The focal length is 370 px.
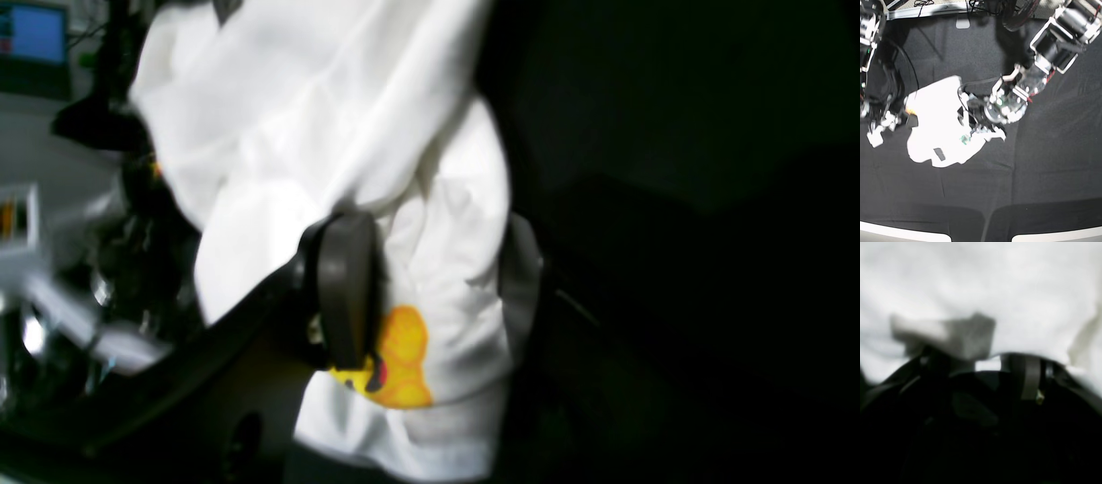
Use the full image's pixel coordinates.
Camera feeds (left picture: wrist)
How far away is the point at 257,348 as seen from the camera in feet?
0.21

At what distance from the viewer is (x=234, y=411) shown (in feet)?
0.20

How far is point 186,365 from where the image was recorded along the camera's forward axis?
0.189 ft

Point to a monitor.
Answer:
[33, 33]

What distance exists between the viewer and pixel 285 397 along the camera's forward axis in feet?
0.25
